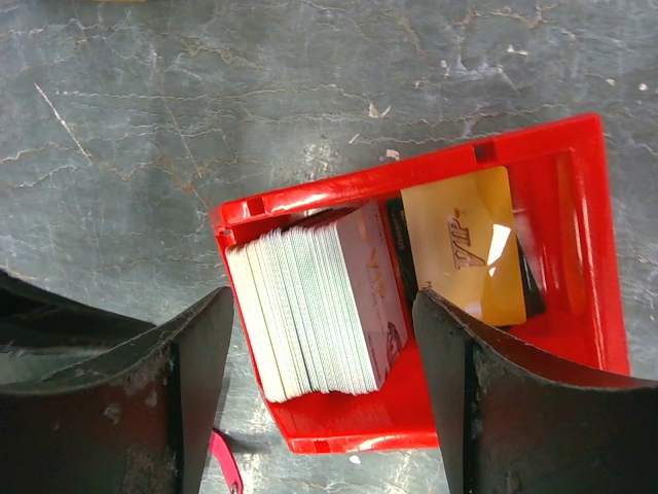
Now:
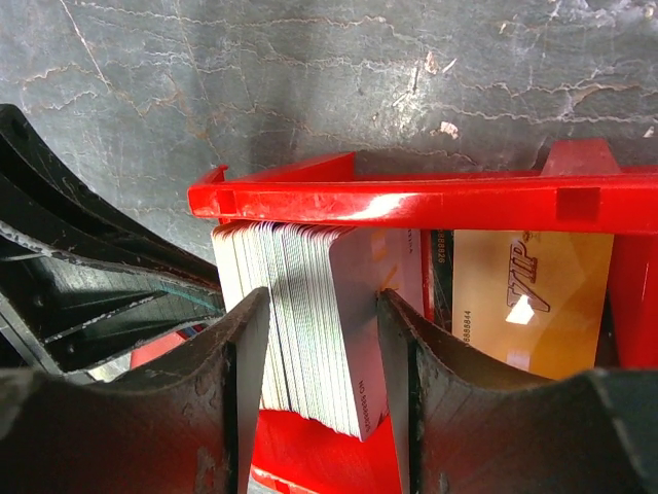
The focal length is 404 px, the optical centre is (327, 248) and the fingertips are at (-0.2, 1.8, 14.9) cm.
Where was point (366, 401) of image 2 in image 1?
[375, 353]
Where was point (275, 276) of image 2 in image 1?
[286, 272]
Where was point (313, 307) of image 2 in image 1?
[322, 288]
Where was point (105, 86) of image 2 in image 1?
[85, 159]
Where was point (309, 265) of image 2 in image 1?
[316, 253]
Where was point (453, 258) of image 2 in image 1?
[411, 244]
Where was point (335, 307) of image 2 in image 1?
[345, 276]
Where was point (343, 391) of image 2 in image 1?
[356, 353]
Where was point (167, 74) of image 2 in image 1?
[151, 142]
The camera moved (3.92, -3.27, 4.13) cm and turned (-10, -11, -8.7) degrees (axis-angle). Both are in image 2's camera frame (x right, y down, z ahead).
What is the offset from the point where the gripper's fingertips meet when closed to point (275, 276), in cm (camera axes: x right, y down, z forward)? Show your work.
Same point in image 1: (286, 272)
Lens distortion: small
Without the rotation = (286, 272) rotated by (10, 11, 8.7) degrees = (366, 201)
Shift in x = 366 - 275 = 91 px
Pixels from centre = 366 - 327 = 39 px
Depth = (focal length * move right - pixels from centre * move ahead) / shift = (404 * 3.92 - 39 * 4.13) / 91 = (1583.68 - 161.07) / 91 = 1422.61 / 91 = 15.6 cm
Right of the camera = (x - centre x) * depth / focal length = (275 - 327) * 15.6 / 404 = -2.0 cm
Down from the camera = (y - centre y) * depth / focal length = (276 - 248) * 15.6 / 404 = 1.1 cm
From the fingertips = (right, down, depth) - fingertips = (-2.0, 1.1, 15.6) - (-0.2, 1.8, 14.9) = (-1.8, -0.7, 0.7) cm
Between the fingers? maybe
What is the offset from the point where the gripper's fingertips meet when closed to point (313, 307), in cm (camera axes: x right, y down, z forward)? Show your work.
Same point in image 1: (322, 288)
Lens distortion: small
Without the rotation = (322, 288) rotated by (10, 11, 8.7) degrees = (399, 222)
Shift in x = 399 - 313 = 86 px
Pixels from centre = 399 - 327 = 72 px
Depth = (focal length * move right - pixels from centre * move ahead) / shift = (404 * 3.92 - 72 * 4.13) / 86 = (1583.68 - 297.36) / 86 = 1286.32 / 86 = 15.0 cm
Right of the camera = (x - centre x) * depth / focal length = (313 - 327) * 15.0 / 404 = -0.5 cm
Down from the camera = (y - centre y) * depth / focal length = (307 - 248) * 15.0 / 404 = 2.2 cm
From the fingertips = (right, down, depth) - fingertips = (-0.5, 2.2, 15.0) - (-0.2, 1.8, 14.9) = (-0.3, 0.4, 0.1) cm
Between the fingers? yes
